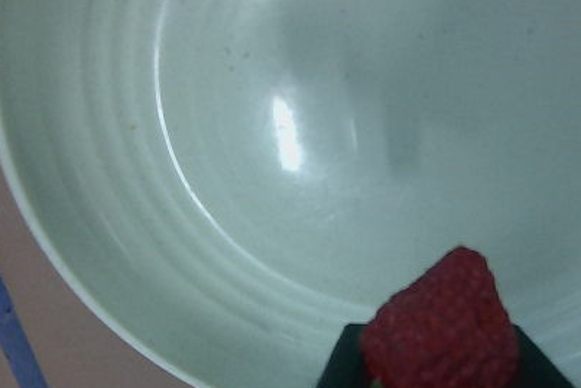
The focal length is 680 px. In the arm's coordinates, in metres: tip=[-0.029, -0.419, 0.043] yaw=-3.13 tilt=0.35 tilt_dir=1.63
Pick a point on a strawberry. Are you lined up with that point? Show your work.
Strawberry: at (440, 345)
Where the gripper would land: (425, 258)
Gap right in the picture ≈ -0.001 m
Gap up in the picture ≈ 0.027 m, ignoring height (the point only appears below the landing spot because of the viewpoint)
Picture right, in the arm's axes = (cos(yaw), sin(yaw)) = (cos(-3.13), sin(-3.13)) = (-1.000, -0.012)
Picture up, in the arm's axes = (-sin(yaw), cos(yaw)) = (0.012, -1.000)
Move = gap right · picture right + gap up · picture up = -0.001 · (-1.000, -0.012) + 0.027 · (0.012, -1.000) = (0.001, -0.027) m
Goal = tip + move = (-0.029, -0.419) + (0.001, -0.027) = (-0.028, -0.446) m
Distance to move = √(0.001² + (-0.027)²) = 0.027 m
Lined up (within 0.02 m)? 0.027 ≥ 0.02, so no
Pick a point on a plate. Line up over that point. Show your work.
Plate: at (279, 77)
Where the gripper would land: (425, 258)
Gap right in the picture ≈ -0.035 m
Gap up in the picture ≈ 0.056 m
Picture right, in the arm's axes = (cos(yaw), sin(yaw)) = (cos(-3.13), sin(-3.13)) = (-1.000, -0.012)
Picture up, in the arm's axes = (-sin(yaw), cos(yaw)) = (0.012, -1.000)
Move = gap right · picture right + gap up · picture up = -0.035 · (-1.000, -0.012) + 0.056 · (0.012, -1.000) = (0.036, -0.056) m
Goal = tip + move = (-0.029, -0.419) + (0.036, -0.056) = (0.007, -0.475) m
Distance to move = √(0.036² + (-0.056)²) = 0.067 m
Lined up already (within 0.02 m)? 0.067 ≥ 0.02, so no
